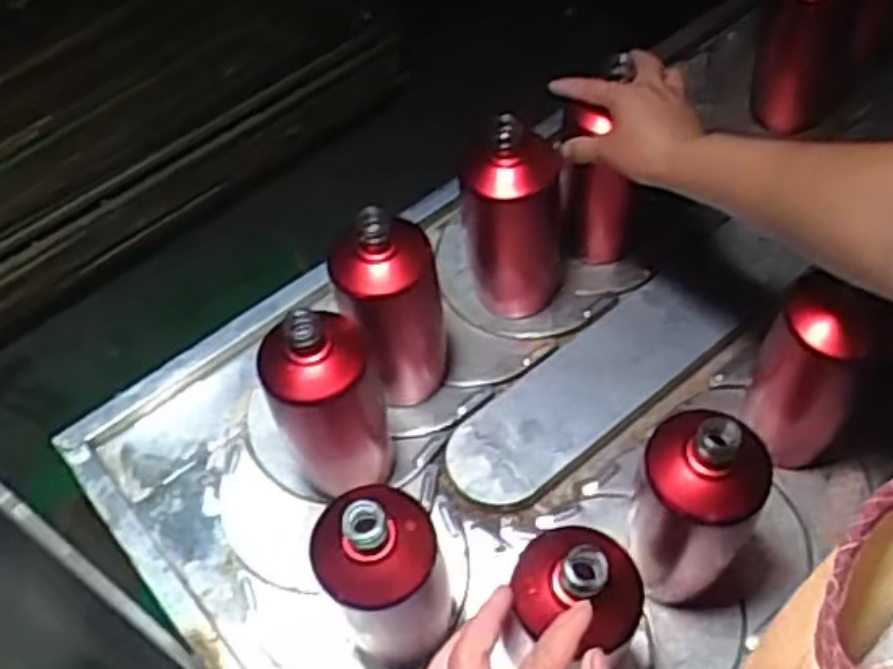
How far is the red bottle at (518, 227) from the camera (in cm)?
81.8
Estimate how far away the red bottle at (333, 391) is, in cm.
71.8
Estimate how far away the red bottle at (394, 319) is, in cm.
75.4
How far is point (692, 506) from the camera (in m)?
0.615
